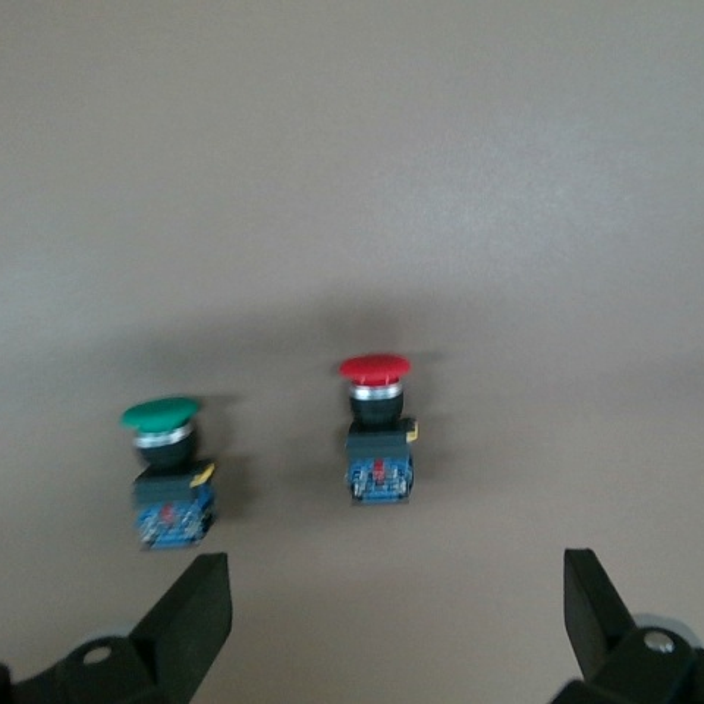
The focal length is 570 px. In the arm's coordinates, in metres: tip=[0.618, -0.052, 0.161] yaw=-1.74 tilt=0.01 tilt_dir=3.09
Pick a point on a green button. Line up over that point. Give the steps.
Green button: pixel (167, 473)
Going straight down, the gripper lands at: (412, 424)
Gap right in the picture ≈ -0.137 m
Gap up in the picture ≈ -0.024 m
Picture right, in the arm's axes = (cos(yaw), sin(yaw)) = (cos(-1.74), sin(-1.74)) = (-0.168, -0.986)
Picture up, in the arm's axes = (-sin(yaw), cos(yaw)) = (0.986, -0.168)
Move = gap right × picture right + gap up × picture up = -0.137 × (-0.168, -0.986) + (-0.024) × (0.986, -0.168) = (-0.001, 0.139) m
Goal = tip + move = (0.618, -0.052) + (-0.001, 0.139) = (0.617, 0.087) m
Length of the move = √((-0.001)² + 0.139²) = 0.139 m
Lined up to begin with (within 0.02 m)? 0.139 ≥ 0.02, so no
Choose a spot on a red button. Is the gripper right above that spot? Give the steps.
Red button: pixel (377, 427)
Going straight down, the gripper lands at: (412, 424)
Gap right in the picture ≈ -0.019 m
Gap up in the picture ≈ 0.000 m
Picture right, in the arm's axes = (cos(yaw), sin(yaw)) = (cos(-1.74), sin(-1.74)) = (-0.168, -0.986)
Picture up, in the arm's axes = (-sin(yaw), cos(yaw)) = (0.986, -0.168)
Move = gap right × picture right + gap up × picture up = -0.019 × (-0.168, -0.986) + 0.000 × (0.986, -0.168) = (0.003, 0.019) m
Goal = tip + move = (0.618, -0.052) + (0.003, 0.019) = (0.621, -0.033) m
Length of the move = √(0.003² + 0.019²) = 0.019 m
Lined up (within 0.02 m)? 0.019 < 0.02, so yes
